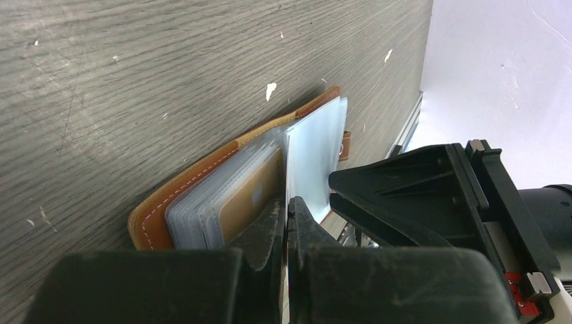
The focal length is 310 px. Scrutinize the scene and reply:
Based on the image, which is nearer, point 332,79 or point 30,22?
point 30,22

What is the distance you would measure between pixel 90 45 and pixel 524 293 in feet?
0.631

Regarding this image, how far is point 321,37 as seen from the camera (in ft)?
0.614

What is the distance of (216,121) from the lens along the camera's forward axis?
124 mm

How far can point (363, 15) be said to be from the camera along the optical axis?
24.2 centimetres

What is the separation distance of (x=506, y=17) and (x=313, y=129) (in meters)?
0.528

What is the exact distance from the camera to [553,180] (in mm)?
600

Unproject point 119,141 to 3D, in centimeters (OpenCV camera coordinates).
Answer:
(-4.9, -0.6, 9.0)

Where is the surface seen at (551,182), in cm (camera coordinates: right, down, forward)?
(53.2, 4.2, 60.2)

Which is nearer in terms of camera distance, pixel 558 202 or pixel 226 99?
pixel 226 99

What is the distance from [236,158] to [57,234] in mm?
66

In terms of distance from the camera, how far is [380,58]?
309 mm

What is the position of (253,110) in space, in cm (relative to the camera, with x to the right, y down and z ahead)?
(-1.5, -2.4, 14.3)

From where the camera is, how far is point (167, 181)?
0.109 meters

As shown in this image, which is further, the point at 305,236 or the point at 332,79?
the point at 332,79

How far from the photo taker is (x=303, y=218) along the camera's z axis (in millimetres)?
103

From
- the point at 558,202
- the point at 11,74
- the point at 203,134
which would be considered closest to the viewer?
the point at 11,74

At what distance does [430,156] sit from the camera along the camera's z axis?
19.9 centimetres

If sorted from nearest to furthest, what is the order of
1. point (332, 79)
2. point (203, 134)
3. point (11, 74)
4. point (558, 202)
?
1. point (11, 74)
2. point (203, 134)
3. point (558, 202)
4. point (332, 79)

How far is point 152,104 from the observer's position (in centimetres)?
9.7

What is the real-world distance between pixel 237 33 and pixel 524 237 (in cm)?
16.4

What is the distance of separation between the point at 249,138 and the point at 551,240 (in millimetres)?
163

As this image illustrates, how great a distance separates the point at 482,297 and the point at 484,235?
0.493ft
